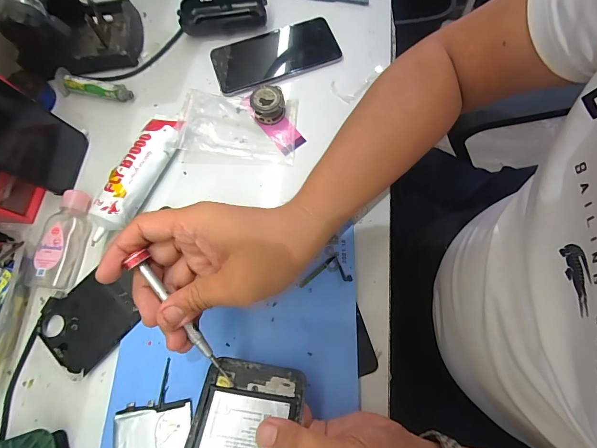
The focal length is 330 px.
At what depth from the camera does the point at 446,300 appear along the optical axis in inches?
14.91

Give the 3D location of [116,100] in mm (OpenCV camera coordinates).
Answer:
(-223, -153, 414)

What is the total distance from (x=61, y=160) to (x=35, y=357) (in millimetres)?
209

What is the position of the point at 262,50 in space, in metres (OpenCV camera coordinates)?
(-0.046, -0.227, 0.424)

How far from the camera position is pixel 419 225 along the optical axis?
0.497 metres

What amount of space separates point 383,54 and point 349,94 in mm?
77

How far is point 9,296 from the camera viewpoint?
336 millimetres

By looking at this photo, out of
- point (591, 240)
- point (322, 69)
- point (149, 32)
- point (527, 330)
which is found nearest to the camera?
point (591, 240)

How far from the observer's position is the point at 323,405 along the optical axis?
0.285 meters

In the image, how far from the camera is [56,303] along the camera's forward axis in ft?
1.127

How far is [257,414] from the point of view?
25.1 cm

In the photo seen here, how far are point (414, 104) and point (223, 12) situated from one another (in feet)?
1.020

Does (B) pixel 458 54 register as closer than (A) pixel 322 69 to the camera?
Yes

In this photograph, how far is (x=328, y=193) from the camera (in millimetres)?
264

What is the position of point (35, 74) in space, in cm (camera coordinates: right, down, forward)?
(-33.1, -19.1, 42.9)

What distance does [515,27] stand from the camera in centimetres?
25.4

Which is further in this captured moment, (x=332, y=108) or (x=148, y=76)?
(x=148, y=76)

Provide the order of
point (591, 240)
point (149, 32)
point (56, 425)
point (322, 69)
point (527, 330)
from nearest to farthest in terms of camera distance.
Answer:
point (591, 240) → point (527, 330) → point (56, 425) → point (322, 69) → point (149, 32)

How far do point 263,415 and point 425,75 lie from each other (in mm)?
319

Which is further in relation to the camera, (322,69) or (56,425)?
(322,69)

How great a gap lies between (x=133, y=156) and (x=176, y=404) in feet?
0.808

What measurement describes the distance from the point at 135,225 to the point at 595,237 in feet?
1.062

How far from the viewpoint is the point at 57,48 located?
38.9 centimetres
